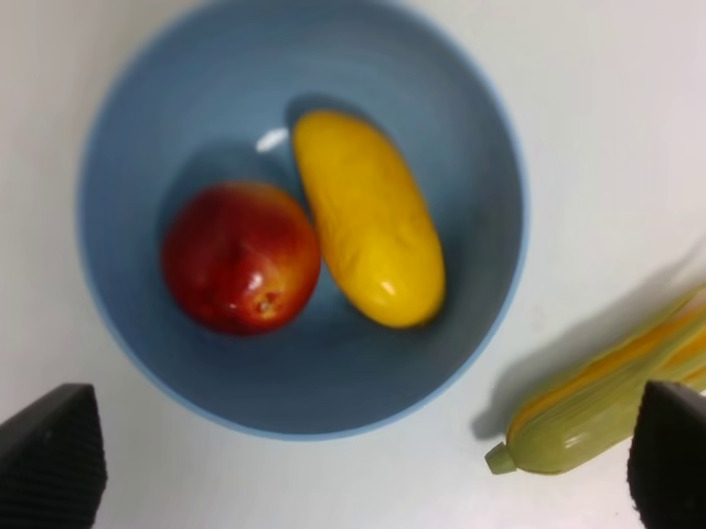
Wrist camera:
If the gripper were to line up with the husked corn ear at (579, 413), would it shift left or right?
right
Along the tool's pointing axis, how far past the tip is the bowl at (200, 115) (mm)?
248 mm
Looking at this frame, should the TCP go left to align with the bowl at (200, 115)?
yes
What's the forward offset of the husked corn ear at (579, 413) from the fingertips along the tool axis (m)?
0.195 m
